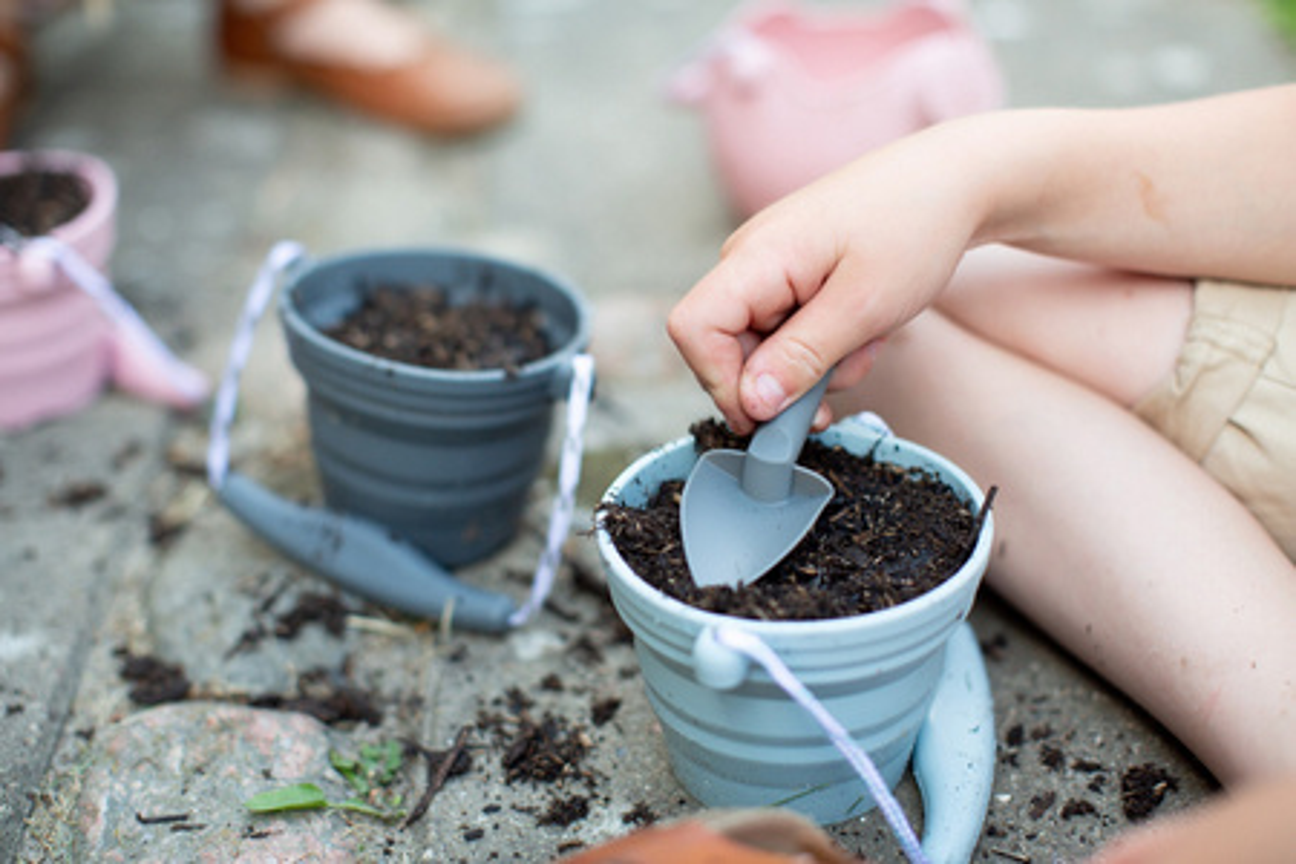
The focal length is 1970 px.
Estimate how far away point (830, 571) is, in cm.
69.7
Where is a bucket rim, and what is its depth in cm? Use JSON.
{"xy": [804, 626], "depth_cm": 64.2}
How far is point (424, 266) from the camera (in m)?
0.922
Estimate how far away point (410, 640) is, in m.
0.845
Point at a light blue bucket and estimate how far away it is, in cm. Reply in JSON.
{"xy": [822, 655], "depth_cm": 64.6}
